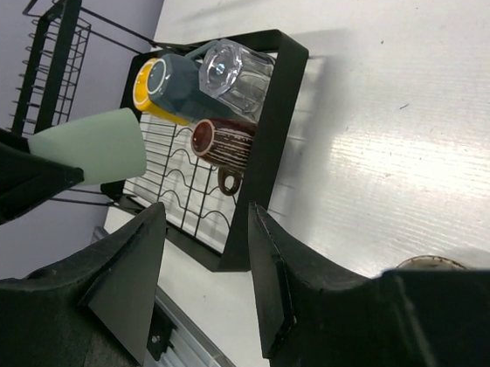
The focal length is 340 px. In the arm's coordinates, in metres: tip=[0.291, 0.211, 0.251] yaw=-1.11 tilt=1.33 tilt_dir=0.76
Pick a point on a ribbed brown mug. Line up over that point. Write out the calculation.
Ribbed brown mug: pixel (224, 146)
Going straight down, the gripper lands at: (425, 244)
Error right in the picture ≈ -0.143 m
Error up in the picture ≈ 0.108 m
Picture right, in the arm's axes = (cos(yaw), sin(yaw)) = (cos(-1.11), sin(-1.11)) = (0.445, -0.896)
Picture up, in the arm's axes = (-sin(yaw), cos(yaw)) = (0.896, 0.445)
Move = error right × picture right + error up × picture up = -0.143 × (0.445, -0.896) + 0.108 × (0.896, 0.445) = (0.033, 0.176) m
New position = tip + move = (0.291, 0.211) + (0.033, 0.176) = (0.324, 0.387) m
Distance to move = √(0.033² + 0.176²) = 0.179 m
Lined up before moving (within 0.02 m)? 0.179 ≥ 0.02, so no
